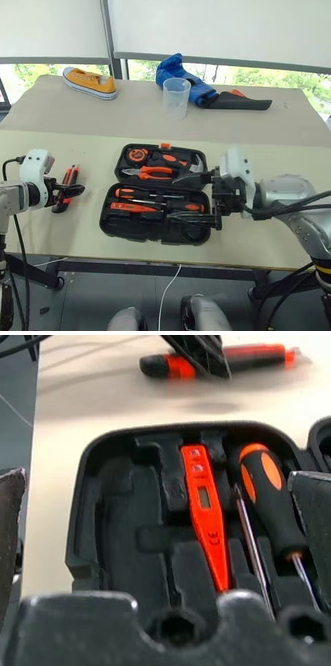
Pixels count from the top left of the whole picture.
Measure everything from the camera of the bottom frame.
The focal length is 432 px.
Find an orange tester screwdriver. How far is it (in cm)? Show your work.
Location: (204, 516)
Edges: (191, 521), (224, 514)
Size in the image = √((224 - 191)² + (521 - 514)²) = 34 px
Actual size ≈ 1.9 cm
Distance from the camera = focal length · actual size / size in the image = 432 · 1.9 / 34 = 24.1 cm
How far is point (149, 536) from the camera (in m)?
0.262
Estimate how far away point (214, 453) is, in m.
0.280
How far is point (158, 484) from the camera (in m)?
0.284
